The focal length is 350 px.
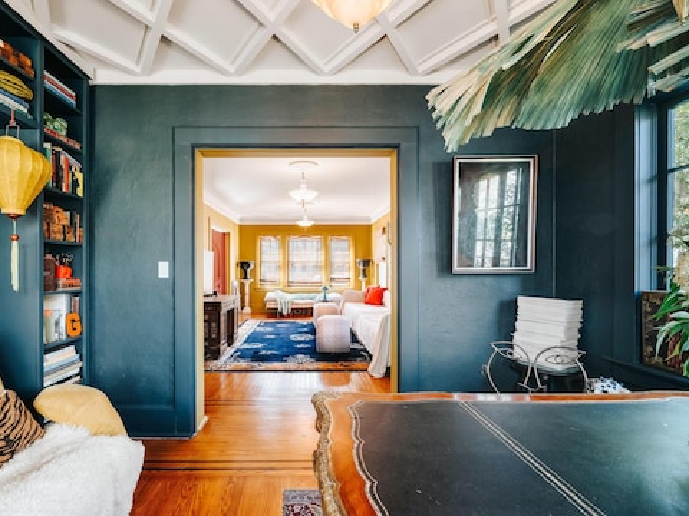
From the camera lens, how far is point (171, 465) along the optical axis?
82.3 inches

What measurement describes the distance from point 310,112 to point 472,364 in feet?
7.14

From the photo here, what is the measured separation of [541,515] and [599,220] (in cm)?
221

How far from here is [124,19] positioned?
1969 mm

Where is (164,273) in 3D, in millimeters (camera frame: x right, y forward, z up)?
(-1326, 2437, -110)

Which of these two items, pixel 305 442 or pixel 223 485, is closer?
pixel 223 485

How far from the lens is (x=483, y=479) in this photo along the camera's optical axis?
0.81 m

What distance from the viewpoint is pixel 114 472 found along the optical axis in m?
1.37

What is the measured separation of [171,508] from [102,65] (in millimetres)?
2840

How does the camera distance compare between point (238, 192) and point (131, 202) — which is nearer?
point (131, 202)

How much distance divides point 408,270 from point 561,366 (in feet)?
3.53

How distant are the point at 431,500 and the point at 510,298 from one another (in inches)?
89.8

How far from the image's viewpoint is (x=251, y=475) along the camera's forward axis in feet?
6.71

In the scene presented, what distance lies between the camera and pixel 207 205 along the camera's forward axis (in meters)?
6.55

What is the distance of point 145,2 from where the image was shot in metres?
1.85

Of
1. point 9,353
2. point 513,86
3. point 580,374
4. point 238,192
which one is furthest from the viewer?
point 238,192

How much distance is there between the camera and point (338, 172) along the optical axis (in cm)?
511

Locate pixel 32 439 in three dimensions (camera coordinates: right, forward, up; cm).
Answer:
(-139, 141, -81)

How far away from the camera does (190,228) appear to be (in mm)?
2467

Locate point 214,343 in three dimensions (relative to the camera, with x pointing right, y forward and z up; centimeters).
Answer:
(-171, 440, -111)

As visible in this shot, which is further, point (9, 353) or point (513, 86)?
point (9, 353)

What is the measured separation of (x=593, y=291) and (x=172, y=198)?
114 inches

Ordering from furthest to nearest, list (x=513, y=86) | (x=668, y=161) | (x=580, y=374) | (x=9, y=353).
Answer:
(x=580, y=374)
(x=668, y=161)
(x=9, y=353)
(x=513, y=86)
